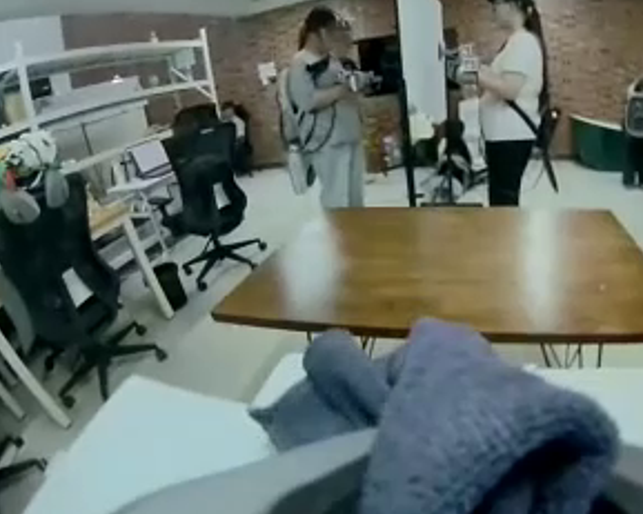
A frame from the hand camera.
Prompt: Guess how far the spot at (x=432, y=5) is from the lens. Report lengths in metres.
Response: About 1.764 m.

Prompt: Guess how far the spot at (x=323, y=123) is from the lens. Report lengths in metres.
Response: About 2.096 m.

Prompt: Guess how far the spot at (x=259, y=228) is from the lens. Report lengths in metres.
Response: About 3.277 m.

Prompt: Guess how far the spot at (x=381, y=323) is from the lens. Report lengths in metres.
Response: About 0.613 m.

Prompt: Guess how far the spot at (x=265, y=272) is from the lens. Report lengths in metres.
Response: About 0.893 m.

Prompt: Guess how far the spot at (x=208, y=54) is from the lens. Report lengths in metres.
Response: About 3.513 m.

